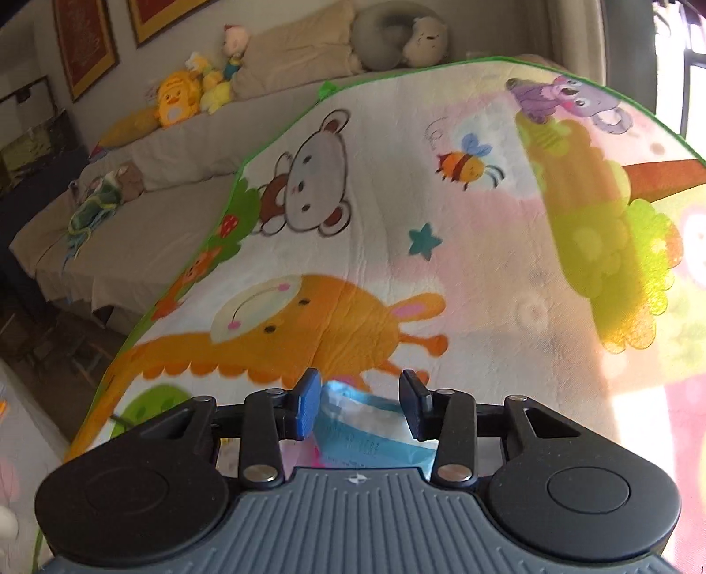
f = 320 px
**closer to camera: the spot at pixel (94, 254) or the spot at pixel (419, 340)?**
the spot at pixel (419, 340)

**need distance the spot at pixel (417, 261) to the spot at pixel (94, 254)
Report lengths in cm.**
120.0 cm

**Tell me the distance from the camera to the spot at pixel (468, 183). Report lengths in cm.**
34.4 cm

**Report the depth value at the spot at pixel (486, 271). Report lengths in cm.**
34.2 cm

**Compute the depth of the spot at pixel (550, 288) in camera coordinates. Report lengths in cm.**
29.8 cm

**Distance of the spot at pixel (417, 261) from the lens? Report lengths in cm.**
39.9 cm

